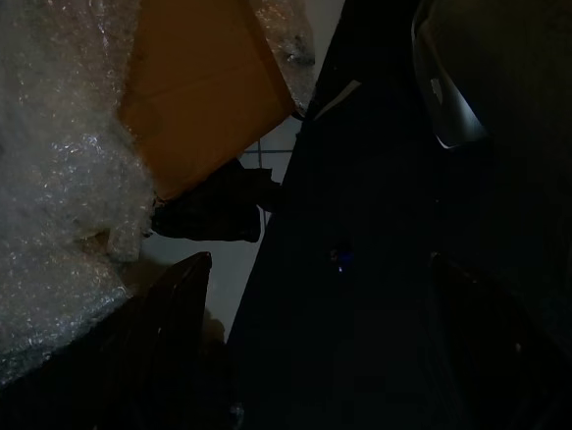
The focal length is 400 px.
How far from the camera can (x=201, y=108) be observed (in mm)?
386

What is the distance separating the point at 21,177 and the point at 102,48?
92 mm

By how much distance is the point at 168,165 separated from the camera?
335 mm

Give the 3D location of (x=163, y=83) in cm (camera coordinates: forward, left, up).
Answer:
(34.7, 10.4, 11.1)

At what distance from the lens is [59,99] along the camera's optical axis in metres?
0.24

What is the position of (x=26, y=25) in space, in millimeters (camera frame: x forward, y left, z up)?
(231, 145, 106)

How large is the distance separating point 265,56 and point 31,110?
0.30 m

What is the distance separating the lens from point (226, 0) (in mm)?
441

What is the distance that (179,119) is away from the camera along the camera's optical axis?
358 mm

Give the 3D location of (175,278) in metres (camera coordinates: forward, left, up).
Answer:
(0.092, 0.025, -0.014)

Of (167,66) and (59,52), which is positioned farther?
(167,66)

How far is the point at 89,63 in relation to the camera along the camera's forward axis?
0.24 meters

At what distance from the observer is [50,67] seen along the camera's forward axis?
23.8 cm

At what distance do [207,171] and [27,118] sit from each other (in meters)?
0.16

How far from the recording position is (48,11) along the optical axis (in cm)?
23.1

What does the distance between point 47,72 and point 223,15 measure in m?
0.24

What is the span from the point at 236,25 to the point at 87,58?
0.812 feet

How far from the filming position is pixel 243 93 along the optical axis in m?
0.44

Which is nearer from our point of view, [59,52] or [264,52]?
[59,52]

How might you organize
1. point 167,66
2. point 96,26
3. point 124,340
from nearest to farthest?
point 124,340 → point 96,26 → point 167,66

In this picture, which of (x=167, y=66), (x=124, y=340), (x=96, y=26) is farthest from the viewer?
(x=167, y=66)

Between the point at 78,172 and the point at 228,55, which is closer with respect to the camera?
the point at 78,172

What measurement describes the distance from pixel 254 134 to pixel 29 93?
0.788 feet
